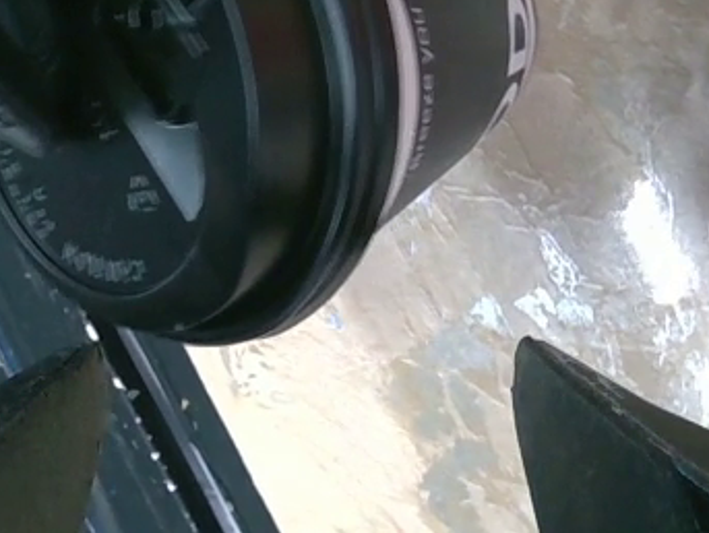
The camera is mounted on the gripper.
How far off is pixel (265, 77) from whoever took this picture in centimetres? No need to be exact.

10

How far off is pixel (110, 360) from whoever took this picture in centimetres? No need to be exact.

33

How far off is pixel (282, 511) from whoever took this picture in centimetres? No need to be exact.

31

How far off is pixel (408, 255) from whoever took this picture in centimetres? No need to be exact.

25

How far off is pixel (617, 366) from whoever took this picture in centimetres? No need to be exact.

23

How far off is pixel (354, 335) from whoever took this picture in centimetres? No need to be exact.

27

